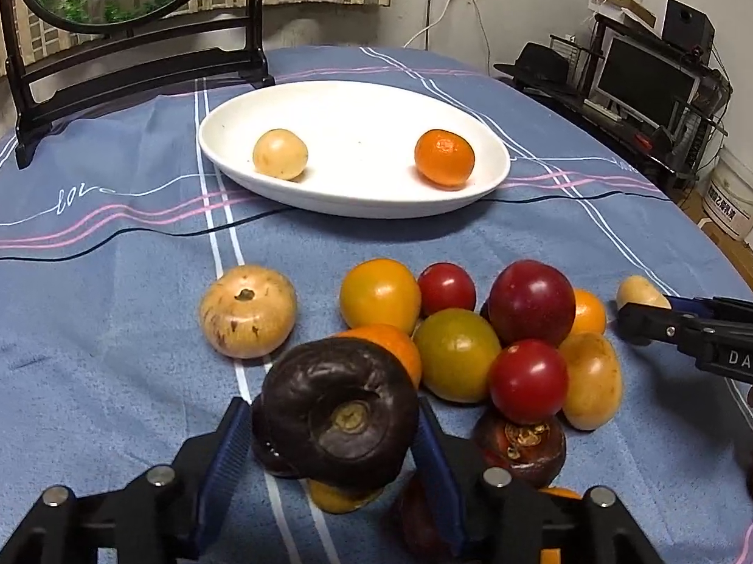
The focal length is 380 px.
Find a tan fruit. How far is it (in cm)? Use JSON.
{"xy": [248, 311], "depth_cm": 15.4}
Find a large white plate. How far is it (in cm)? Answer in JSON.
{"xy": [359, 130], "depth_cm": 32.9}
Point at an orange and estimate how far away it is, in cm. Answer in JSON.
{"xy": [444, 157], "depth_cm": 23.9}
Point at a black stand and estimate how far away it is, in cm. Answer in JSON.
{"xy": [35, 116], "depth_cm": 34.1}
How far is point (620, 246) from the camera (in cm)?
24.1
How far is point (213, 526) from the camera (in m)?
0.070
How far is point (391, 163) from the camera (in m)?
0.287
